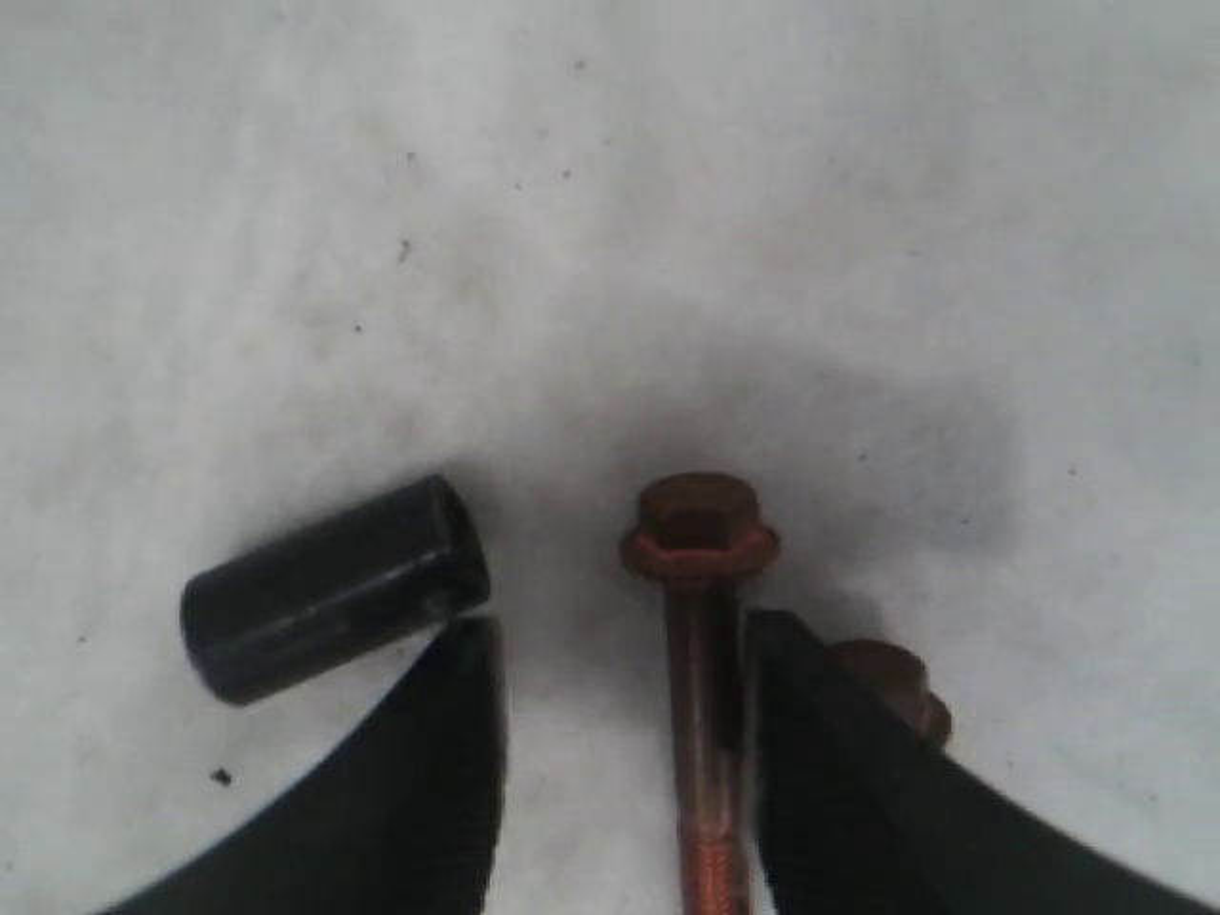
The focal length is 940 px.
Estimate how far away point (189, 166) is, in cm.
11.7
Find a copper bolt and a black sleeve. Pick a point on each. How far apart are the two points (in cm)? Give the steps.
Copper bolt: pixel (700, 650), depth ~ 11.8 cm
Black sleeve: pixel (334, 589), depth ~ 11.0 cm
Offset across the image ~ 4.4 cm
Depth offset = 11.8 - 11.0 = 0.8 cm
Total distance = sqrt(offset across the image**2 + depth offset**2) = sqrt(4.4**2 + 0.8**2) = 4.5 cm
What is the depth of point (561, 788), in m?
0.132
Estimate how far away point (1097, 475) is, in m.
0.134
